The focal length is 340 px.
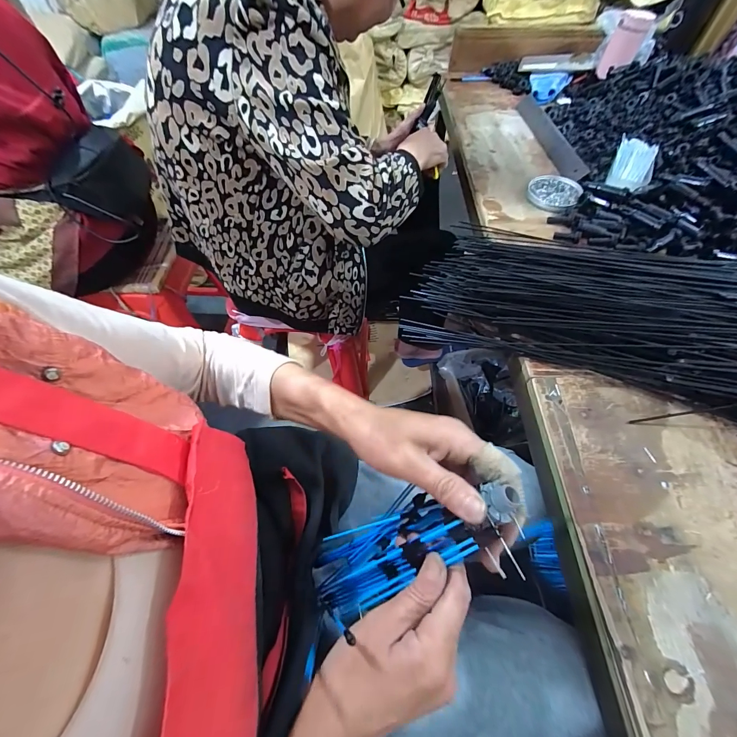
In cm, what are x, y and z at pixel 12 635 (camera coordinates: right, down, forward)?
(-14.3, 10.8, 13.6)

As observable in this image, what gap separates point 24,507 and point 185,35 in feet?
1.90

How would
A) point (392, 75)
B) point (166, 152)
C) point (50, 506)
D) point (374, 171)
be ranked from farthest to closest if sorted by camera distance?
point (392, 75), point (166, 152), point (374, 171), point (50, 506)

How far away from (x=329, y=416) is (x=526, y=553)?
883 mm

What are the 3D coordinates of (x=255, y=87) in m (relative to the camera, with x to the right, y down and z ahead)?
(-0.145, -0.360, 0.432)

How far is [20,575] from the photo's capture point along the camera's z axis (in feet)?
0.47

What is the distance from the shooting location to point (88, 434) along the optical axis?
176 millimetres

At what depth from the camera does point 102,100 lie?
1.18 m

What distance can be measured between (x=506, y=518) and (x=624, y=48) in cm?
104.5

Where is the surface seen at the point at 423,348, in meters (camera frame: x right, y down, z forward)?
(0.168, -0.061, 1.040)

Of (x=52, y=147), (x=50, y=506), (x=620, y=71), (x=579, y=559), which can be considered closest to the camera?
(x=50, y=506)

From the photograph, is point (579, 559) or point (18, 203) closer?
point (579, 559)

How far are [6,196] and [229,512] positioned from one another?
81.3cm

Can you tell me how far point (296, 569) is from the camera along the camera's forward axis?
15.18 inches

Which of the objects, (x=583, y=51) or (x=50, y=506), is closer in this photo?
(x=50, y=506)

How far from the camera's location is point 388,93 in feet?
5.89

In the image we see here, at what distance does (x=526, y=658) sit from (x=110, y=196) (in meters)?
1.03

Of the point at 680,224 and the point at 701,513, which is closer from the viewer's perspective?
the point at 701,513

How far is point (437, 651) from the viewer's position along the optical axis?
0.655ft

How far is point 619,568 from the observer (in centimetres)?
30.6

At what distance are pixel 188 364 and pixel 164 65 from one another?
1.463 feet

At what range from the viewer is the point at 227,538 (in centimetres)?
22.9

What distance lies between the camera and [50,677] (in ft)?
0.47
